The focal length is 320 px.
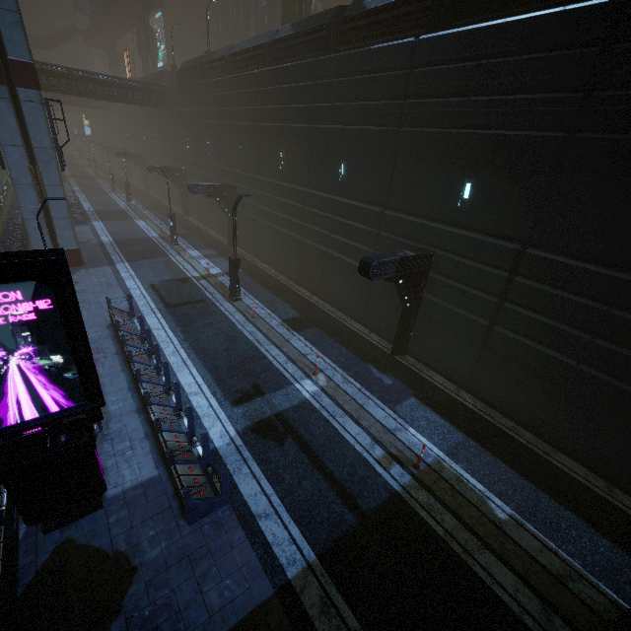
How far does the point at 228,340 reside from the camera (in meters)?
14.2

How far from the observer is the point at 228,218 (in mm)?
25469

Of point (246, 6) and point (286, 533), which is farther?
point (246, 6)

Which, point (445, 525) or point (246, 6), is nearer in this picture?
point (445, 525)

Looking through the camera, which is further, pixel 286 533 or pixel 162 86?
pixel 162 86

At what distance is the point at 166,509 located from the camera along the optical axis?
7.59 m

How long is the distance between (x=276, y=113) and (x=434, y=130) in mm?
11108

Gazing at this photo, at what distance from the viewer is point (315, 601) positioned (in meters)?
6.33

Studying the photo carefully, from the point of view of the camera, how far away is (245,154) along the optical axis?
75.3ft

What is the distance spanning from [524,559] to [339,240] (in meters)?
13.9

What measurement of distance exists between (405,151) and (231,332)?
1080 centimetres

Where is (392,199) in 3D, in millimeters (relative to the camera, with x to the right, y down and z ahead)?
(3379, -5057, 13773)

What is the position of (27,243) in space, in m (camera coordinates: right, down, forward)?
(-19.88, -5.00, 21.75)

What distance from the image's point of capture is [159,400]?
988 cm

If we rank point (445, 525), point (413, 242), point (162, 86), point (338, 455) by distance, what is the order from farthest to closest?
point (162, 86)
point (413, 242)
point (338, 455)
point (445, 525)

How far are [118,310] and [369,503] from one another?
1321 centimetres

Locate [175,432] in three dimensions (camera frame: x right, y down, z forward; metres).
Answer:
(-3.98, 3.31, 8.93)

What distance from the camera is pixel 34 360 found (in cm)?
548

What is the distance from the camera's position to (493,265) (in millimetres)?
10922

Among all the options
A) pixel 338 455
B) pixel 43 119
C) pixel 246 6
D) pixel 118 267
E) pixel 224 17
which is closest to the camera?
pixel 338 455

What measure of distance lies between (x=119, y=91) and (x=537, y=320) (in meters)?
40.0

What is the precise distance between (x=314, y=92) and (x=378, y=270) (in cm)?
1120

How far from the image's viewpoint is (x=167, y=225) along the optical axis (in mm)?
30703
